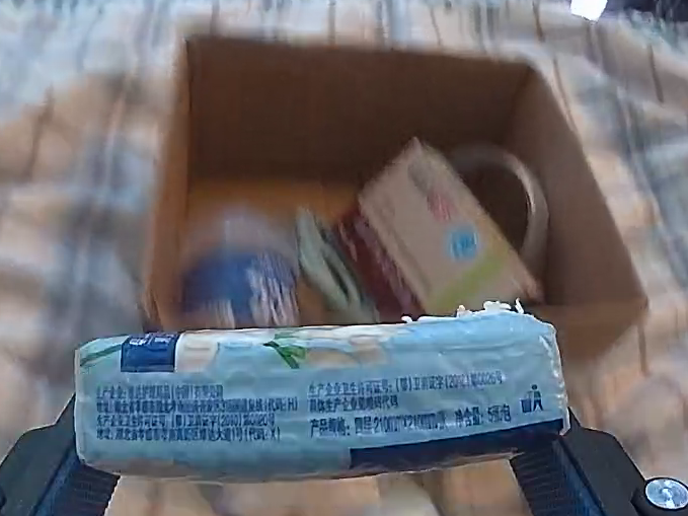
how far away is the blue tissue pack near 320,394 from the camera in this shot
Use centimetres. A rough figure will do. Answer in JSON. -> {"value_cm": 8}
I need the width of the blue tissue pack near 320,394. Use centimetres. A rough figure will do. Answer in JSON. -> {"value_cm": 2}
